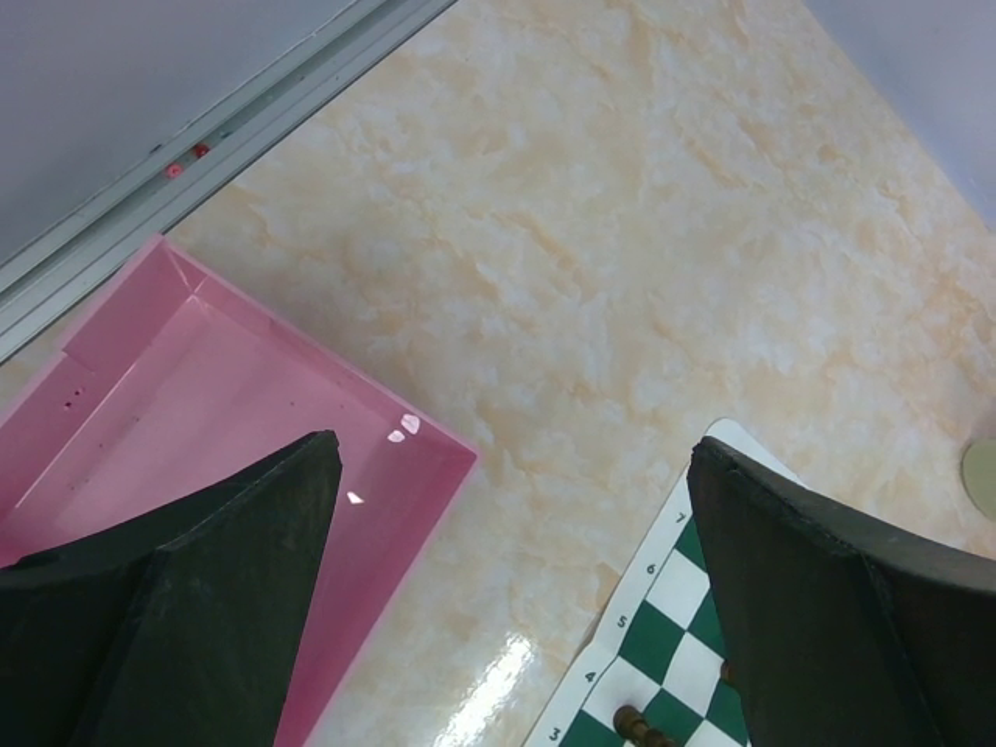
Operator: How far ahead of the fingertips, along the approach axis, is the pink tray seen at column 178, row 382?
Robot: approximately 0.110 m
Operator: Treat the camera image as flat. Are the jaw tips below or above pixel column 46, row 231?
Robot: below
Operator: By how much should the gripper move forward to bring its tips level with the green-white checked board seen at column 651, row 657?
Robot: approximately 0.025 m
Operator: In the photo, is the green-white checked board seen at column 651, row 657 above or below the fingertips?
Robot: below
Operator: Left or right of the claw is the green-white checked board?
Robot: right
